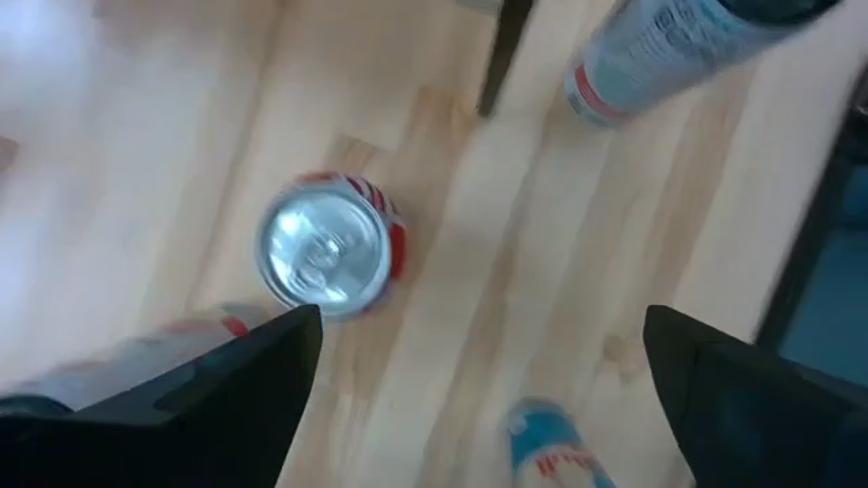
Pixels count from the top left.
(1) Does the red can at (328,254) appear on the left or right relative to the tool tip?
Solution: The lateral correction needed for the red can at (328,254) is to the left.
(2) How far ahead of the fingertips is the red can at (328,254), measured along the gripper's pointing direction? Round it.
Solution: To be level with the red can at (328,254), the gripper must still advance 6 cm.
